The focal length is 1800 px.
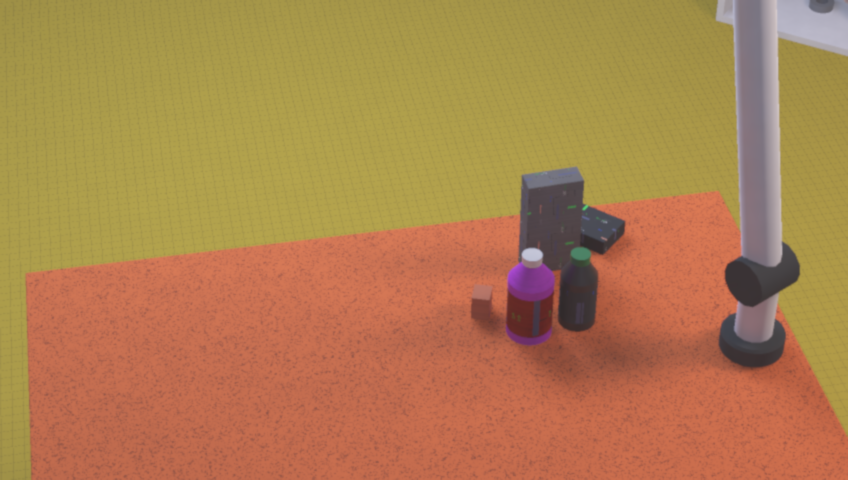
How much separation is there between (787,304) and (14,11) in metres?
2.158

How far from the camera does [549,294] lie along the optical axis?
8.744 ft

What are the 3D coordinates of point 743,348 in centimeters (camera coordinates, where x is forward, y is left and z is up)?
(265.5, -47.0, -16.0)

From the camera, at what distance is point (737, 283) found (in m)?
2.607

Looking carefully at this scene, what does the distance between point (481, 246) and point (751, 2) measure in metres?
0.701

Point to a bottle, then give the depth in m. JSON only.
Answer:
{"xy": [530, 300], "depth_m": 2.656}

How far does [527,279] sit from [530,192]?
0.157 m

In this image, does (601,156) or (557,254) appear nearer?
(557,254)

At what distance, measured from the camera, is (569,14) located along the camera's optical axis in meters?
4.659

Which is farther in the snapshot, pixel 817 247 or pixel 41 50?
pixel 41 50

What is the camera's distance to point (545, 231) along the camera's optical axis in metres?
2.791

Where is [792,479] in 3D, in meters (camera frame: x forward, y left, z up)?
(2.497, -0.510, -0.332)

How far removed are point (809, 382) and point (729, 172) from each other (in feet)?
5.016

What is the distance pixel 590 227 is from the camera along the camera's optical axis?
2.889 m

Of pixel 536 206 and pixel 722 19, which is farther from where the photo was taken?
pixel 722 19

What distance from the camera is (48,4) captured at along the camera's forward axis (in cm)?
469.8

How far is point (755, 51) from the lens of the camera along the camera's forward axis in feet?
7.904

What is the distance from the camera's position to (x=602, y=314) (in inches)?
108.92
